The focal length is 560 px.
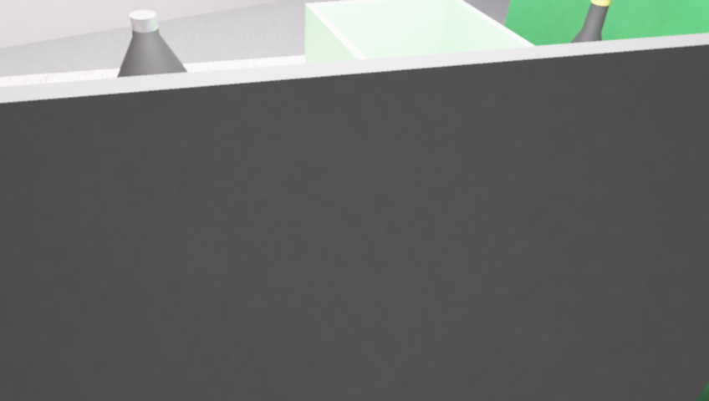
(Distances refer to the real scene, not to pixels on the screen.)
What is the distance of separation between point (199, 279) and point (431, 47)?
0.85 metres

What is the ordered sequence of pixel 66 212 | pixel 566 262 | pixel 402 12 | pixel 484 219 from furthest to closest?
pixel 402 12 → pixel 566 262 → pixel 484 219 → pixel 66 212

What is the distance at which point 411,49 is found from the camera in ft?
3.66

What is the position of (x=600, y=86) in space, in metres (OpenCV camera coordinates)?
(0.186, -0.086, 0.420)

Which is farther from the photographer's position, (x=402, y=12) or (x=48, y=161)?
(x=402, y=12)

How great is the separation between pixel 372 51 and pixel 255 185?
0.77 meters

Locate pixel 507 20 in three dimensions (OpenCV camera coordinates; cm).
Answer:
(40.8, -48.2, 148.9)

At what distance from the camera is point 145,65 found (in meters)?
0.67

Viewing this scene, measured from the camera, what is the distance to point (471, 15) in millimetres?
1019

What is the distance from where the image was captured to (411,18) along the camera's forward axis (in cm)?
107.5

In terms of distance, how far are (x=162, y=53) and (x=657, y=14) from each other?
89.1 cm

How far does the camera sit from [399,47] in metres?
1.10

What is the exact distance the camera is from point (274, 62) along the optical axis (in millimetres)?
1319

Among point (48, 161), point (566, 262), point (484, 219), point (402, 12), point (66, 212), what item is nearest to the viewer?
point (48, 161)

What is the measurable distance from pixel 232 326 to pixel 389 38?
2.545ft

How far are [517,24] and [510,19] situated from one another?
3.4cm

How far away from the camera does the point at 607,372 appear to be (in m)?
0.73

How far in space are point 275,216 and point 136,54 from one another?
38.5cm

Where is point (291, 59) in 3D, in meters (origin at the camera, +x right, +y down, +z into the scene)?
(-0.152, -0.338, 1.336)

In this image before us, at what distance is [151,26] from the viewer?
0.66 m

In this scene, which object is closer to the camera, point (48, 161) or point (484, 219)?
point (48, 161)

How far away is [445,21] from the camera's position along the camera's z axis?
110.7 centimetres
